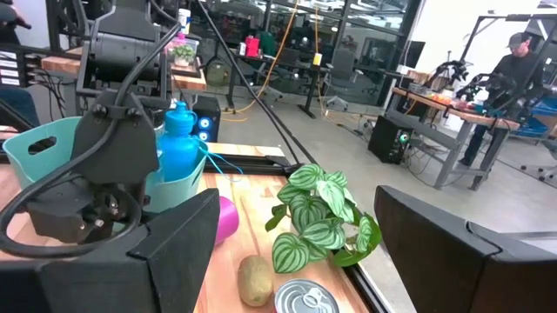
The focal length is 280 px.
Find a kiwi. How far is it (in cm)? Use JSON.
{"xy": [254, 270], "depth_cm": 38.9}
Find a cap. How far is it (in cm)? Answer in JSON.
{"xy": [517, 39], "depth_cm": 285.1}
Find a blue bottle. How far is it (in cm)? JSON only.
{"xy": [178, 143], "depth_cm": 28.6}
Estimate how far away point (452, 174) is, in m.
3.250
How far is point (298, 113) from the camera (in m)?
4.678
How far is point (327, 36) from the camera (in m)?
4.576
